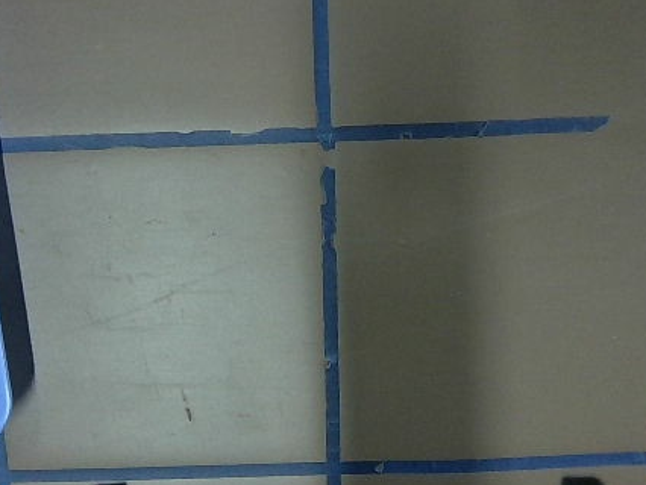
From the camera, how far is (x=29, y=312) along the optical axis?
0.483 metres

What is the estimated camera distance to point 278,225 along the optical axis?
47.8 cm

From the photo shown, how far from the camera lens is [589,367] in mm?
505

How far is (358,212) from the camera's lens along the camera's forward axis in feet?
1.571

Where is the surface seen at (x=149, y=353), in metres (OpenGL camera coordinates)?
(-0.123, -0.079, -0.492)

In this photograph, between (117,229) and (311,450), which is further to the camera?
(311,450)

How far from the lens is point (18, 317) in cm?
48.4

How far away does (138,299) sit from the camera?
48.4 centimetres

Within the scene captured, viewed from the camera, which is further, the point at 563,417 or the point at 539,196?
the point at 563,417

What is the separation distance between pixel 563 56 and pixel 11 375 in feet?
1.432

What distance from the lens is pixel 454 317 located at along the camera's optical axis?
495 mm

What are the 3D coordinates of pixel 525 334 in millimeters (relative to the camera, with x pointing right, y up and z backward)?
(141, -64, -499)

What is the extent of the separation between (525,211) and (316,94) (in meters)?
0.162

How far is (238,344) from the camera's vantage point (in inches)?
19.42

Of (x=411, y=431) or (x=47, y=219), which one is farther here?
(x=411, y=431)

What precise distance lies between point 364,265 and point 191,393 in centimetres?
15.4

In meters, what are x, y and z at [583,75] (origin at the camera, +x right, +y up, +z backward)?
(0.170, 0.110, -0.467)

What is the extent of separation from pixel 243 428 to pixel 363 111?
0.240 m

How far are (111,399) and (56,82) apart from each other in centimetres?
22.4

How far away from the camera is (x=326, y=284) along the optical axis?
487 millimetres

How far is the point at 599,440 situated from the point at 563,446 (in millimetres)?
26
